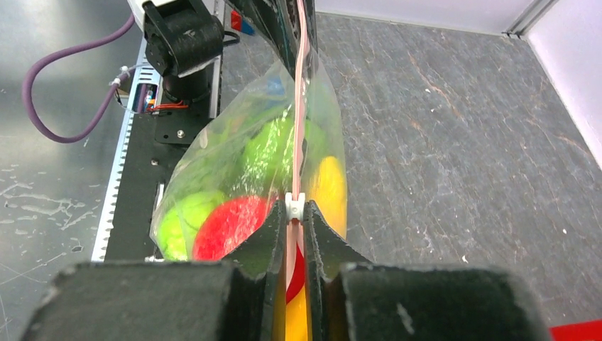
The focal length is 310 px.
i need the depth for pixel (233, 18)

53.9 cm

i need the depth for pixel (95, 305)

3.1 cm

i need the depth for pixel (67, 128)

41.3 cm

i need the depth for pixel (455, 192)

48.6 cm

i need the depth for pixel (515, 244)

46.4 cm

